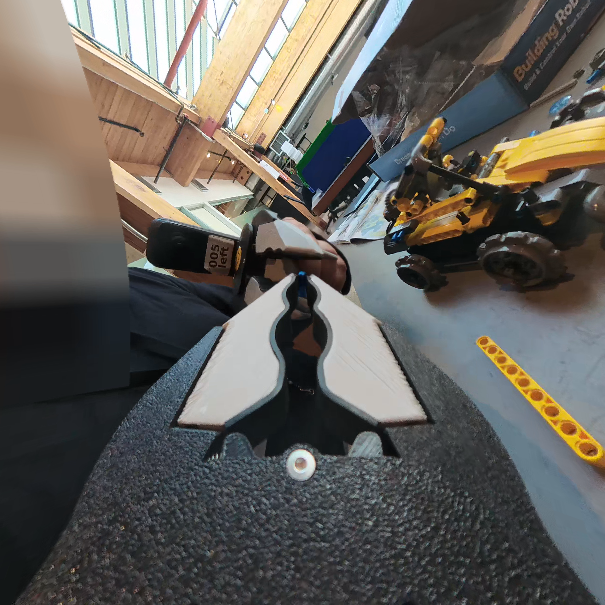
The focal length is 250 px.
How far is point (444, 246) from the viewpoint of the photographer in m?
0.208

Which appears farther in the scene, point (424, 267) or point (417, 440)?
point (424, 267)

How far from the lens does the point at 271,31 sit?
4181 millimetres

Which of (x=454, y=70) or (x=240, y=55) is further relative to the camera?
(x=240, y=55)

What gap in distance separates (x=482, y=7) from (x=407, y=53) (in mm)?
112

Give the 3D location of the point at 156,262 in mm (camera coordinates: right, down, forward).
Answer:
(-132, -36, 231)

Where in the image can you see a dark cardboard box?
(458, 82)

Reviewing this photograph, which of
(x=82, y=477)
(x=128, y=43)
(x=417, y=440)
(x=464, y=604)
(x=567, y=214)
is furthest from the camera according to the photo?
(x=128, y=43)

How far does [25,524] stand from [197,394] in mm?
225

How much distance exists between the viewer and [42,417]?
8.09 inches

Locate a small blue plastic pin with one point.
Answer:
[302, 283]

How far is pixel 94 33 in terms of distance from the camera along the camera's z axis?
3434 millimetres

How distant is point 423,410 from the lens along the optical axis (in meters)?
0.067

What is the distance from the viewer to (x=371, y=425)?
64 millimetres

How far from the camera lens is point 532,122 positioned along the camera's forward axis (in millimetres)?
257

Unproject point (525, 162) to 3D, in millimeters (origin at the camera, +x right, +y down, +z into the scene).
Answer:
(127, -80, 144)

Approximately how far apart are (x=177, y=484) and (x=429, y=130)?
23.1 centimetres

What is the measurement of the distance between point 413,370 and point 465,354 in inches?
4.32

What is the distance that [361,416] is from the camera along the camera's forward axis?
65 mm
